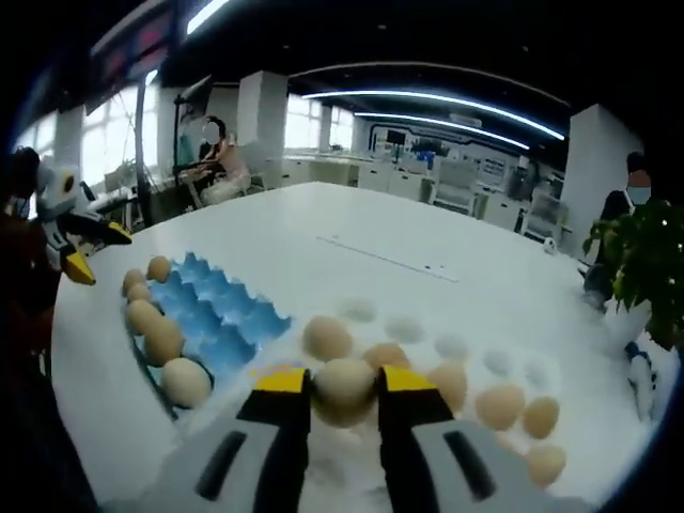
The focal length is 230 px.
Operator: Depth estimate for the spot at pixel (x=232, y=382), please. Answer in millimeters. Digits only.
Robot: 137
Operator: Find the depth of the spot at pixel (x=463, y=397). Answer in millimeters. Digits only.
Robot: 128
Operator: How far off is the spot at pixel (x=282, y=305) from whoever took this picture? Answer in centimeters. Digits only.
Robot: 27.2
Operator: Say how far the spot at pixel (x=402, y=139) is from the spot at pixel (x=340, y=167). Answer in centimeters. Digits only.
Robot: 264.6
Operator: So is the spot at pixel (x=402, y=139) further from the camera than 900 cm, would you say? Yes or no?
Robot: no
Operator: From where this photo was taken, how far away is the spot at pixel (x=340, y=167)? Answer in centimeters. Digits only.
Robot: 348.7
